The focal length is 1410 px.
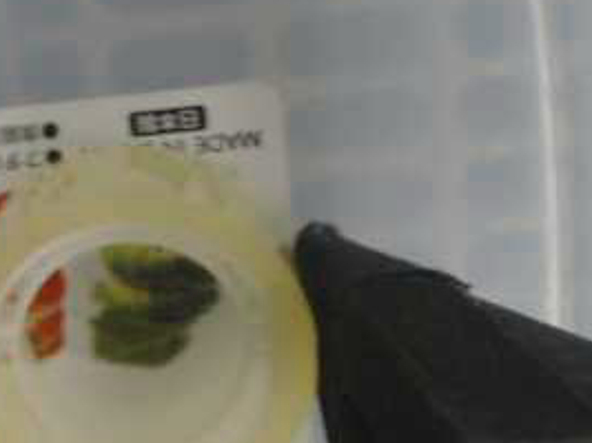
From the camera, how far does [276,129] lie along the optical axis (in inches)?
6.69

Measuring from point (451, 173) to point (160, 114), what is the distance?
1.42 inches

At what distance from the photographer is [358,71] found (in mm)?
169

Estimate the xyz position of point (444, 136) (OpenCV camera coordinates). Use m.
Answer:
(0.018, -0.010, 0.173)

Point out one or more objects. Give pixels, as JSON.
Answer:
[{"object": "cellophane tape", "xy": [131, 364]}]

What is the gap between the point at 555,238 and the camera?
0.178m

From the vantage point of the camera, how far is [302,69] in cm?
16.8

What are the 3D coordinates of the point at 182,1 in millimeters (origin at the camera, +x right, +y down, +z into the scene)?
(-13, -26, 164)

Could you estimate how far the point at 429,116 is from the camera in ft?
0.564

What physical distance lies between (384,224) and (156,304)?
0.098 feet

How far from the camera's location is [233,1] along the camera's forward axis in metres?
0.165

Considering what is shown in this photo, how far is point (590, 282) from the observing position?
178 millimetres

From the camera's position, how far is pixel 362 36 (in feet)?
0.551
